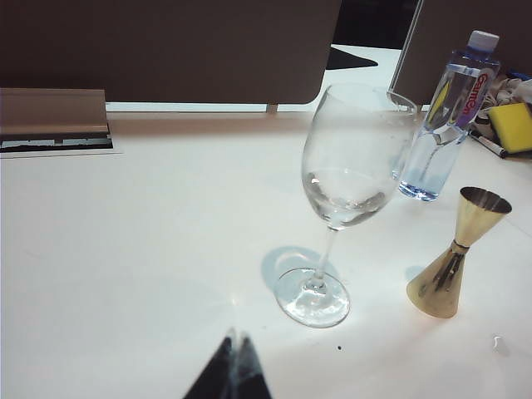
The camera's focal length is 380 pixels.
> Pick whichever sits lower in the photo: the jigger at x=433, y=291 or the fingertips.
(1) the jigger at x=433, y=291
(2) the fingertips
(2)
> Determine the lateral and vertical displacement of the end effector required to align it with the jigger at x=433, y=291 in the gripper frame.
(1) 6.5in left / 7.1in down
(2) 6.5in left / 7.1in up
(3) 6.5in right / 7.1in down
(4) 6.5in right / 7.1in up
(3)
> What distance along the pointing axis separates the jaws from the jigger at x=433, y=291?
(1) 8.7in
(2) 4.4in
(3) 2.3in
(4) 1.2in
(1)
